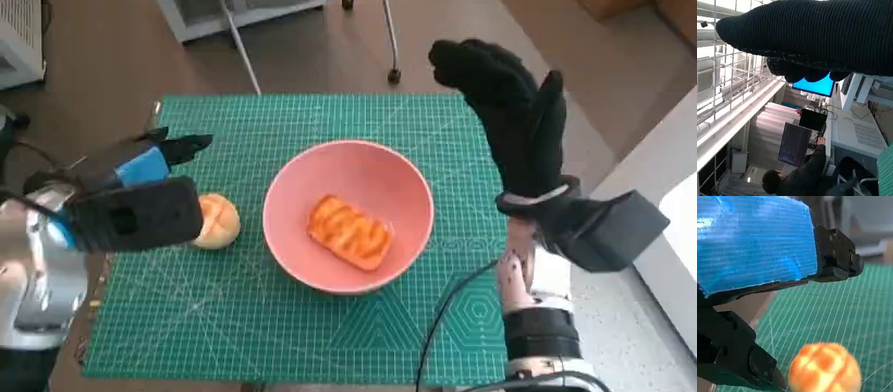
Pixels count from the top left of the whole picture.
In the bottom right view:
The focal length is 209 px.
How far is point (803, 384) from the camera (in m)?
0.203
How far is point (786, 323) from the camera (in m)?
0.313
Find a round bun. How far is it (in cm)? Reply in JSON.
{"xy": [825, 376], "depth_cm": 19.9}
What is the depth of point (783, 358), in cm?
27.4
